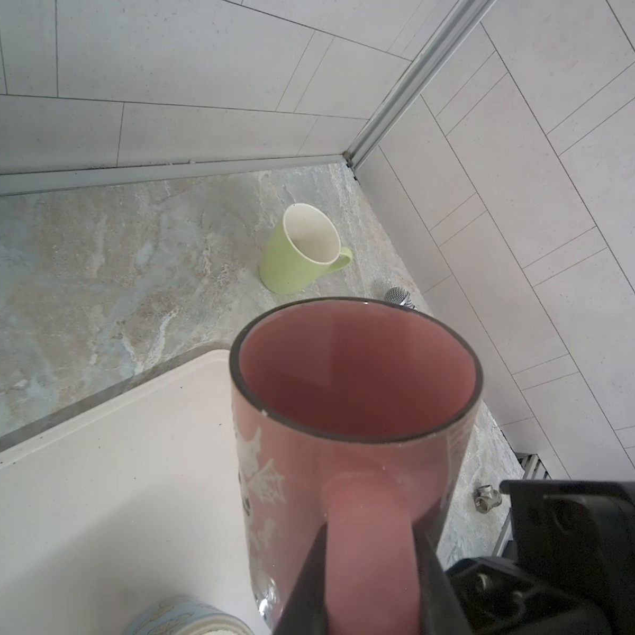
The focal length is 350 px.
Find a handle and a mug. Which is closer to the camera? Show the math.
Handle: at (373, 585), depth ≈ 6.5 cm
Mug: at (324, 256), depth ≈ 47.2 cm
Comparison: 6.5 < 47.2
Closer to the camera: handle
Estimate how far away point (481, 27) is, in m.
0.56
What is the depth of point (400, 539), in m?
0.07
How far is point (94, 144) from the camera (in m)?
0.40
